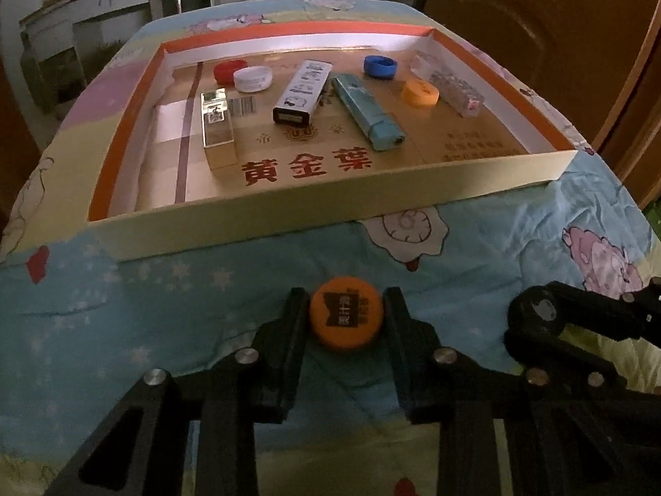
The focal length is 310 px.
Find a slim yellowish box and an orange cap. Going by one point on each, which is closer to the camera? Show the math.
Slim yellowish box: at (217, 127), depth ≈ 16.4 cm
Orange cap: at (346, 311), depth ≈ 11.3 cm
Depths: 11.3 < 16.4
Closer: orange cap
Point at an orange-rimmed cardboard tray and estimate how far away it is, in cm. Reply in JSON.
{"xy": [189, 208], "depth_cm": 11.3}
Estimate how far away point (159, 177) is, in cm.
16.0
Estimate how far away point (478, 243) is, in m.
0.154
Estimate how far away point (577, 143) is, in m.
0.250
